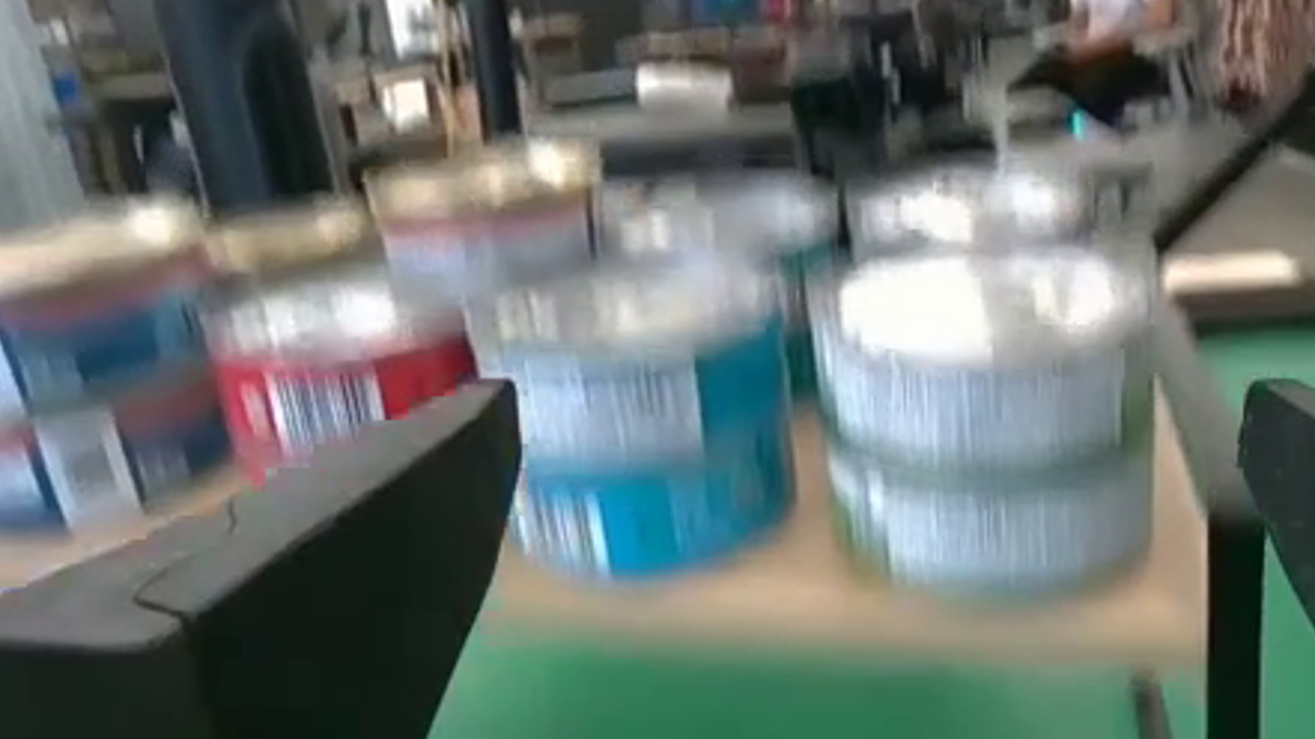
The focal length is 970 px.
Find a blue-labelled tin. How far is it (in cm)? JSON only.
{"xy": [648, 522], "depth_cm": 24.2}
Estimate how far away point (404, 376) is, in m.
0.258
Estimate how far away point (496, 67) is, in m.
1.101
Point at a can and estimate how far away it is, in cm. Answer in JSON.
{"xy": [344, 350], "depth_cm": 25.2}
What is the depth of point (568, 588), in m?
0.247
